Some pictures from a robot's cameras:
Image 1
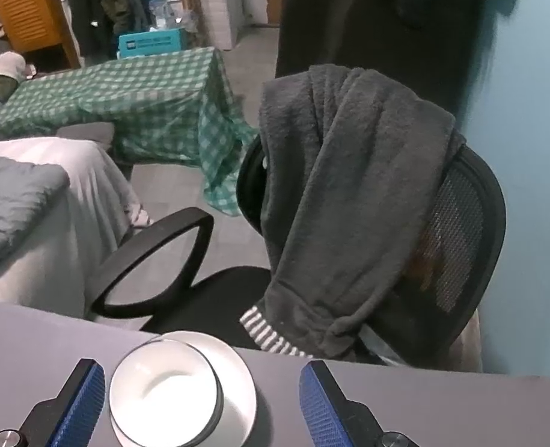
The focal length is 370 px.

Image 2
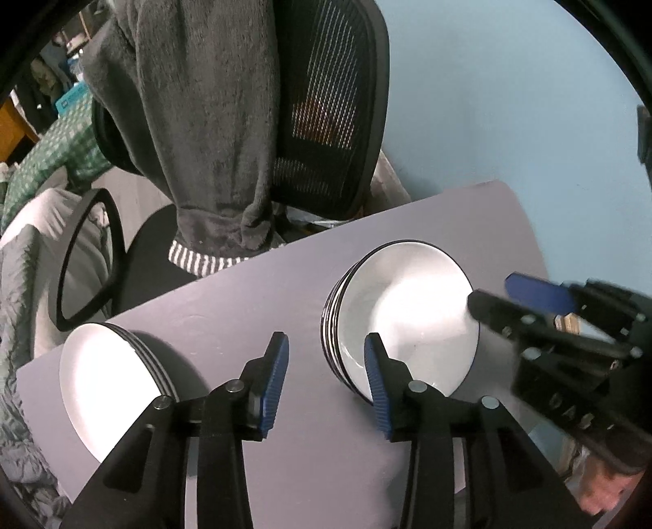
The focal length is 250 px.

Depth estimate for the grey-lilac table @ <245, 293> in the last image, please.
Looks like 0.214 m.

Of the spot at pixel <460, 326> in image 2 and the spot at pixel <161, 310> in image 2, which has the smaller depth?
The closer one is the spot at pixel <460, 326> in image 2.

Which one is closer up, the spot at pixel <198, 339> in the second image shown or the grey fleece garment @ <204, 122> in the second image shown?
The spot at pixel <198, 339> in the second image shown is closer.

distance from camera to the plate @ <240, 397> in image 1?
That's 0.357 m.

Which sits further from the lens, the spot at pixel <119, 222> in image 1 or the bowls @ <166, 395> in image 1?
The spot at pixel <119, 222> in image 1, by depth.

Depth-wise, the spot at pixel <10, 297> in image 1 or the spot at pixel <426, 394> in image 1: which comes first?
the spot at pixel <426, 394> in image 1

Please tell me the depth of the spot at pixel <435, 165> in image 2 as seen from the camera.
0.457 m.

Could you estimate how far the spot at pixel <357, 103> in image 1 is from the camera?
Approximately 0.437 m.

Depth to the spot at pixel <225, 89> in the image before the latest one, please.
That's 1.593 m.

